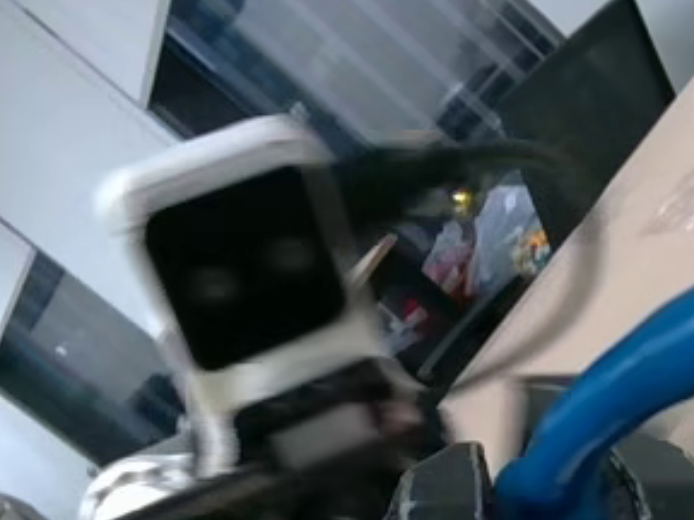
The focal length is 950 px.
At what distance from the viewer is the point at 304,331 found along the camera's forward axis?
211 mm

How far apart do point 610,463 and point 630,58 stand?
0.943m

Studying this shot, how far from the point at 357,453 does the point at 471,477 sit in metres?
0.113

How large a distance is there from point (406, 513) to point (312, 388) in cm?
13.3

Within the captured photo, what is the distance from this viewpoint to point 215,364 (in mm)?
209

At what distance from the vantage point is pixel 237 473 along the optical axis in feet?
0.632

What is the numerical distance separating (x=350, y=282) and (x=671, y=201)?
0.388m

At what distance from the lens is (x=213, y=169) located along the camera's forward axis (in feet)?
0.646

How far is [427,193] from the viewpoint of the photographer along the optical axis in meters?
0.225

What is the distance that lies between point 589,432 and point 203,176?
141 mm

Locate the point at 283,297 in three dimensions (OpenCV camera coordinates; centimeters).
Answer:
(-1.3, 0.8, 20.7)

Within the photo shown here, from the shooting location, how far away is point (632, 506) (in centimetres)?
7.5

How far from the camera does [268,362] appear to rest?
0.212m

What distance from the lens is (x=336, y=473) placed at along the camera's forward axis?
0.623ft

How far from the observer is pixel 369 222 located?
212 millimetres

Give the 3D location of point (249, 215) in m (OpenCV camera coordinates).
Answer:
(-0.019, -0.009, 0.199)

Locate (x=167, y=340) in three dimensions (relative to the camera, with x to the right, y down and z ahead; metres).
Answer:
(-0.038, 0.018, 0.207)
